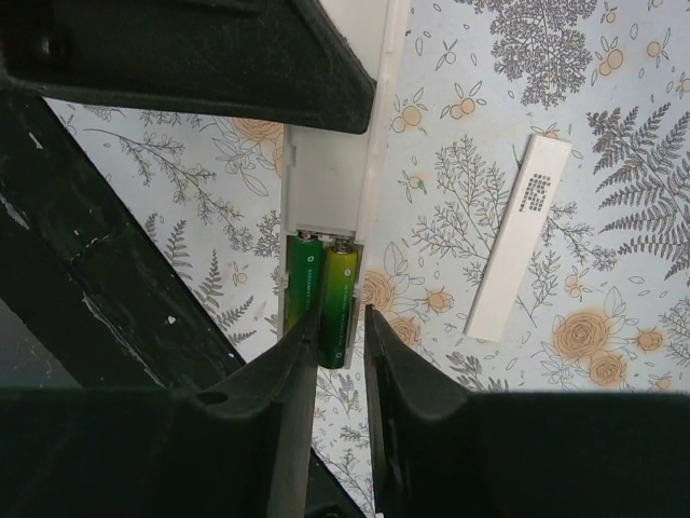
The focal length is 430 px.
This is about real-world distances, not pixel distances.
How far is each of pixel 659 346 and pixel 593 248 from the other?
0.348 ft

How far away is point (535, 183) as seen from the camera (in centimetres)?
28.4

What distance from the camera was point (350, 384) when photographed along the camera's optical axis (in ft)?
1.104

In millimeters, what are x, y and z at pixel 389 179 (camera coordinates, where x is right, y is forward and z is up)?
(30, 286, 57)

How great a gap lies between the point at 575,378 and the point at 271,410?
0.343 m

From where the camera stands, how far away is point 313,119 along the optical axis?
105 mm

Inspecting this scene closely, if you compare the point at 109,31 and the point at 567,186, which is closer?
the point at 109,31

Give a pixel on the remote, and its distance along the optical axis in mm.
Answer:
(323, 183), 122 mm

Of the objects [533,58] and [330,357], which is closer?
[330,357]

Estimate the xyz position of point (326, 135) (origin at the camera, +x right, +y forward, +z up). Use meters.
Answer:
(-0.005, 0.114, 0.035)

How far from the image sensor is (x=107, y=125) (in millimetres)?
272

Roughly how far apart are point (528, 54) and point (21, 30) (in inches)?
10.52

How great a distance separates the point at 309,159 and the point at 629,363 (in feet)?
1.111

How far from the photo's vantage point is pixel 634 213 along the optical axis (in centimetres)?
29.6

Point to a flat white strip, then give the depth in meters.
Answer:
[516,255], 0.302 meters

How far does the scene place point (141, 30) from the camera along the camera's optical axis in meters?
0.093

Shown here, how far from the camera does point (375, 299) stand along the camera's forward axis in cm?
31.4

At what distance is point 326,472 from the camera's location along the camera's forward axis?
36.5 cm

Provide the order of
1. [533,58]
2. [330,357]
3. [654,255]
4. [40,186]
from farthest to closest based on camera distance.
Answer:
1. [654,255]
2. [40,186]
3. [533,58]
4. [330,357]
